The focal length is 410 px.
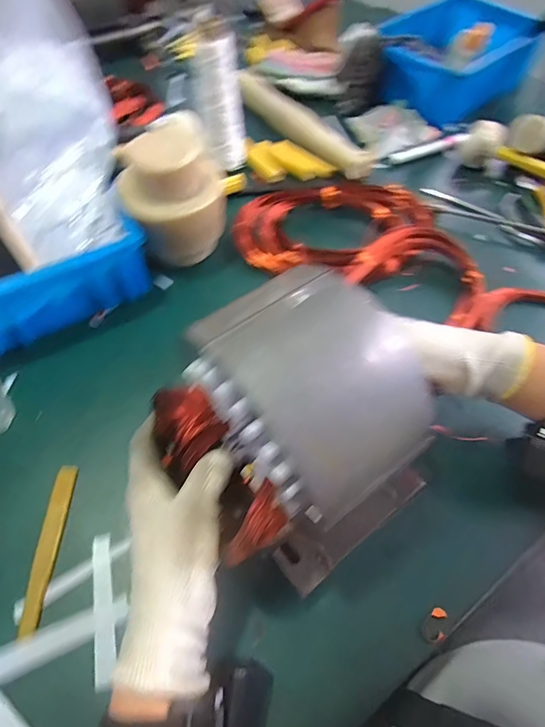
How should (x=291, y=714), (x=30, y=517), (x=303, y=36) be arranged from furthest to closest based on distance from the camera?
(x=303, y=36) → (x=30, y=517) → (x=291, y=714)

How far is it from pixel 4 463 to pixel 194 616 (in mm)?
249

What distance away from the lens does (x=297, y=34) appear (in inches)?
34.26

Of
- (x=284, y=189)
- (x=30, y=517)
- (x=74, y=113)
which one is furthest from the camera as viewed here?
(x=284, y=189)

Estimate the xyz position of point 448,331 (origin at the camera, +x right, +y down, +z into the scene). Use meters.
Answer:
(0.135, -0.024, 0.316)

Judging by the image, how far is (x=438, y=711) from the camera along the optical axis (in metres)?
0.340

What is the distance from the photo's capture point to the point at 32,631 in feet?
0.983

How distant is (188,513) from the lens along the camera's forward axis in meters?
0.254

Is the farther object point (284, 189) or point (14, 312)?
point (284, 189)

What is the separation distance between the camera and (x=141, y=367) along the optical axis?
470mm

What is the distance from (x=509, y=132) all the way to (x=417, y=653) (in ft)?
2.180

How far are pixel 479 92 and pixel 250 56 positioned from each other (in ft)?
1.457

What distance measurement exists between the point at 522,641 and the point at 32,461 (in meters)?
0.499

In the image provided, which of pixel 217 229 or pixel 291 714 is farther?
pixel 217 229

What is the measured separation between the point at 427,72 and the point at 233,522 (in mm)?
725

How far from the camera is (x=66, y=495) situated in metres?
0.354

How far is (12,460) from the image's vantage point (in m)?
0.378

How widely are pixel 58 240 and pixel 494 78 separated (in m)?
0.718

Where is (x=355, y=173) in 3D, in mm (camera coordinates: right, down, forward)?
(117, -266, 579)

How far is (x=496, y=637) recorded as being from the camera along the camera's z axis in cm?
41.2

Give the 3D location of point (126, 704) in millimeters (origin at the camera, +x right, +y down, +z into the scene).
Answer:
(-75, 175, 212)

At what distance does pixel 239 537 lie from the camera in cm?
23.4

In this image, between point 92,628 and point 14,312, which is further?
point 14,312
